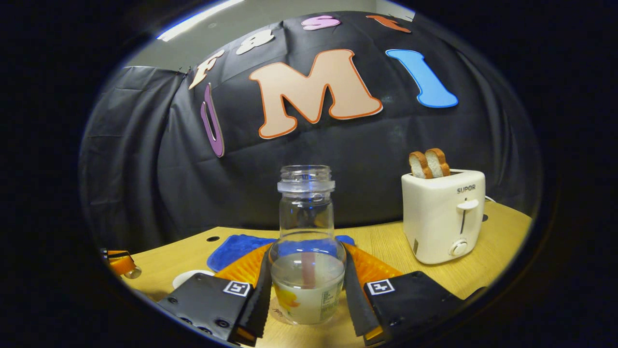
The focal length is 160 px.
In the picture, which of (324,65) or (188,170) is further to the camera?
(188,170)

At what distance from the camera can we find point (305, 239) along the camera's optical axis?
9.5cm

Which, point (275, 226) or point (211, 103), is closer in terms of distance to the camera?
point (211, 103)

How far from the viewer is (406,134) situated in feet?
1.10

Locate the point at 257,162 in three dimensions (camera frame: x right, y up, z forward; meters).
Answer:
(-0.174, 0.059, 0.483)

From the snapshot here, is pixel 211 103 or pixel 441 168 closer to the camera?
pixel 441 168

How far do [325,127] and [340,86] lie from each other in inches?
5.89

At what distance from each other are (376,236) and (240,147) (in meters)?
0.54

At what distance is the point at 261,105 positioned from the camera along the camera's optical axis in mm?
432

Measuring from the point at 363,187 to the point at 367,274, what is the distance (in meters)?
0.35

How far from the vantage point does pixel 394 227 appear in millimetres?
386

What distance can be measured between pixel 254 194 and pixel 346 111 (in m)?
0.43

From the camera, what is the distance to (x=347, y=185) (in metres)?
0.42

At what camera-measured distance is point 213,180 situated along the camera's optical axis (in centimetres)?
56.8

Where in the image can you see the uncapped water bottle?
(306, 251)

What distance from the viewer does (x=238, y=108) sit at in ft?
1.51

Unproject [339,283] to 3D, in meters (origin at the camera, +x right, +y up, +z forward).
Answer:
(0.021, -0.086, 0.084)

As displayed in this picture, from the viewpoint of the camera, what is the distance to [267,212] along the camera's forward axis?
0.52 meters
